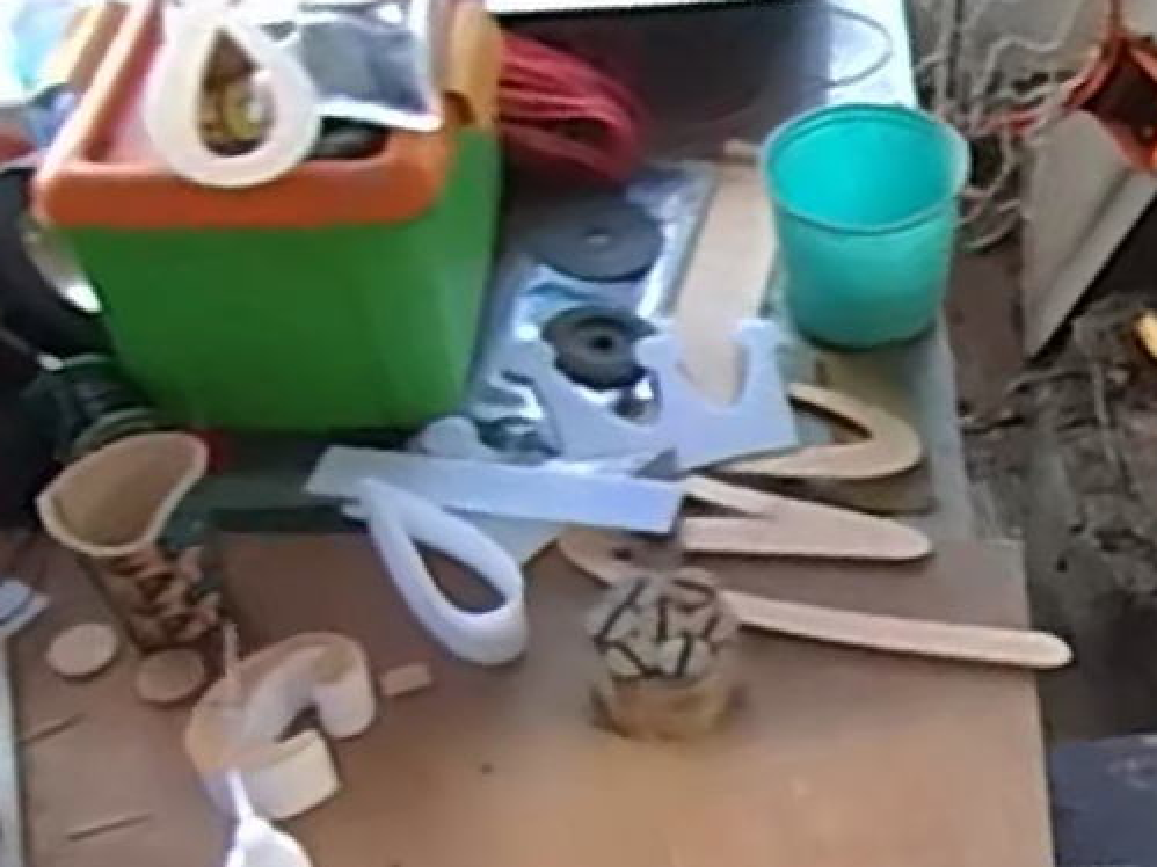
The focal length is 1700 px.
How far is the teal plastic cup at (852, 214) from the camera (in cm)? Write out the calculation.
Opposite edges: (864, 102), (864, 354)
Actual span: about 15.8 cm
Span in pixels = 354 - 102 = 252 px
Distance = focal length * actual span / span in pixels = 1700 * 15.8 / 252 = 106.6 cm
